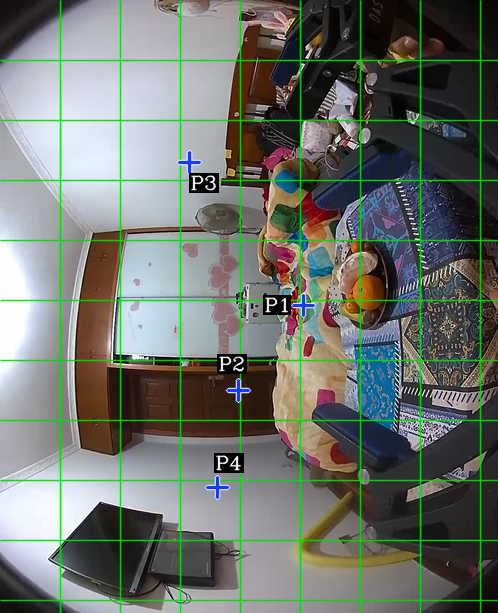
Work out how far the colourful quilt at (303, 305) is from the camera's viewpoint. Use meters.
It's roughly 0.98 metres from the lens.

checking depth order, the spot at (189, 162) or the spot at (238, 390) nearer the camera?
The spot at (189, 162), by the look of it.

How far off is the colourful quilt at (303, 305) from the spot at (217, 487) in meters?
Straight line: 1.64 metres.

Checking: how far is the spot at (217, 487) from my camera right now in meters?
Looks like 1.49 metres.

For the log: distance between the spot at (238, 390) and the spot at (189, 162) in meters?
Looks like 2.50 metres.

